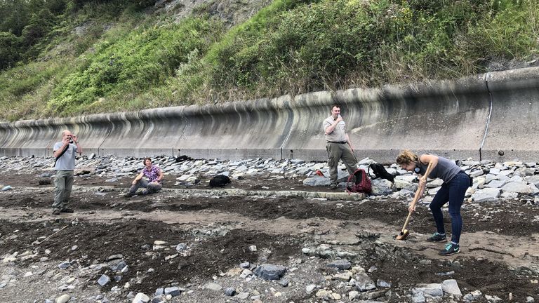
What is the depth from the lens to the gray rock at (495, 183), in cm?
625.4
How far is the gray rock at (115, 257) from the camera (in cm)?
497.3
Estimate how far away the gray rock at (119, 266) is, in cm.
470.7
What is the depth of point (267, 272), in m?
4.148
